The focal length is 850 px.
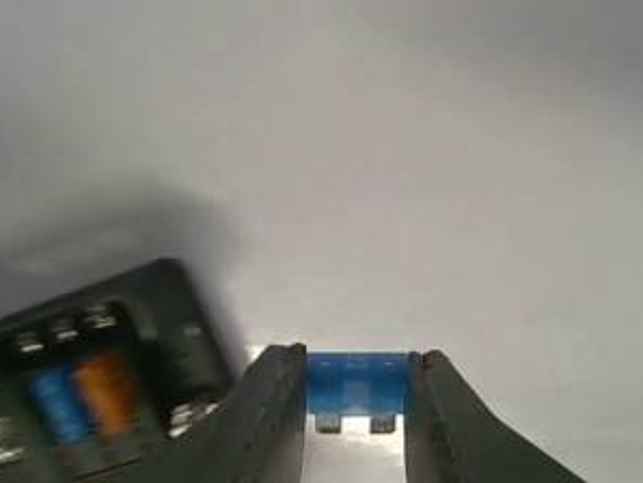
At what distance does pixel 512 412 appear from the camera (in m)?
0.230

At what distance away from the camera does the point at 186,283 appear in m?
0.236

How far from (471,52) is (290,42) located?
45 mm

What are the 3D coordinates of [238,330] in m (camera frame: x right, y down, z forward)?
(-0.023, 0.026, 0.242)

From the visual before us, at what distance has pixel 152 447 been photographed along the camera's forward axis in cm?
22.8

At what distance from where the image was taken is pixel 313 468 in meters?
0.249

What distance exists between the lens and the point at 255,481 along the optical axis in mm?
86

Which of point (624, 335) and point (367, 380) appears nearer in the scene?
point (367, 380)

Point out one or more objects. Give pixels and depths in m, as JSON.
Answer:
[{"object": "box", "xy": [74, 391], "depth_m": 0.224}, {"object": "small blue fuse", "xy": [361, 380], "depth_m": 0.135}]

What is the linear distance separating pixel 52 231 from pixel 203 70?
67 millimetres

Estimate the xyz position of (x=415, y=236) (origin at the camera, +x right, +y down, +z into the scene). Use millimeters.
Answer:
(25, -1, 222)

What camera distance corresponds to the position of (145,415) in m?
0.226

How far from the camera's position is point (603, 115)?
202mm

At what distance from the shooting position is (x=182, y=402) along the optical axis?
0.229 metres

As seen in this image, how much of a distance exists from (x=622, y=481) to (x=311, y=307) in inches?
3.88

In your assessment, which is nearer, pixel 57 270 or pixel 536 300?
pixel 536 300

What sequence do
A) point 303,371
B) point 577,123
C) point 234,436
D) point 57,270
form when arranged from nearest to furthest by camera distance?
point 234,436
point 303,371
point 577,123
point 57,270
